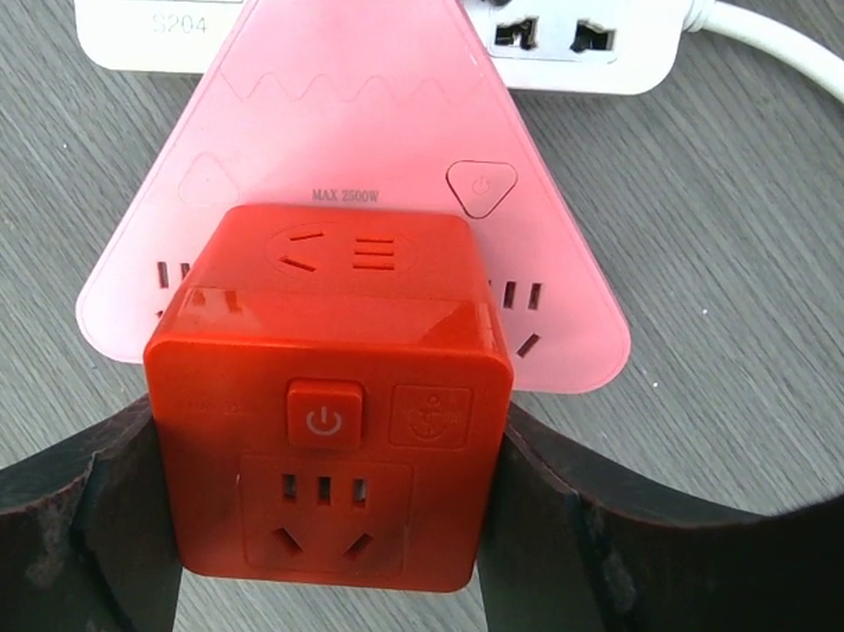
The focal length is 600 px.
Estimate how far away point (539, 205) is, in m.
0.140
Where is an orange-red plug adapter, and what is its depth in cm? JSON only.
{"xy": [330, 373], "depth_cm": 9.6}
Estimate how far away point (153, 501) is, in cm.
10.7
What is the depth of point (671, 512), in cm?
6.7
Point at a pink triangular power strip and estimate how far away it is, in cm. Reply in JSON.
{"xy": [351, 110], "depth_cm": 13.2}
